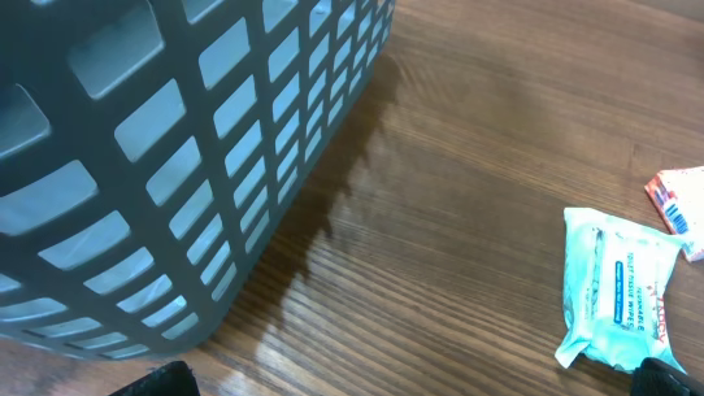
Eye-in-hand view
> How should I move, left or right, to get my gripper in line with the pale green toilet tissue pack at (621, 253)?
right
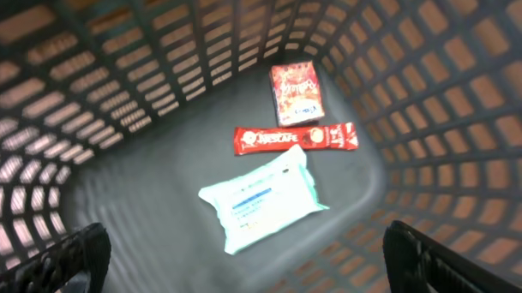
> How should I move, left or right, to get my gripper in line with the red sachet at (334, 137)?
right
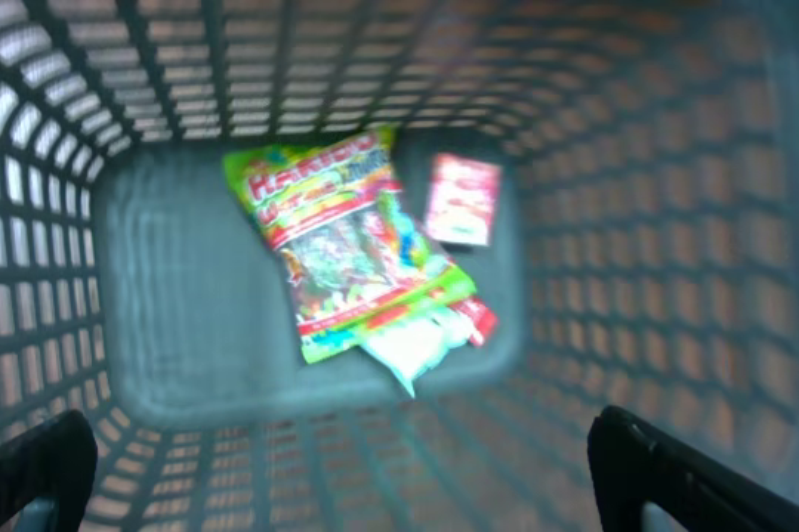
> How should I move, left or right, to get my gripper in line with the red packet at (466, 179)?
right
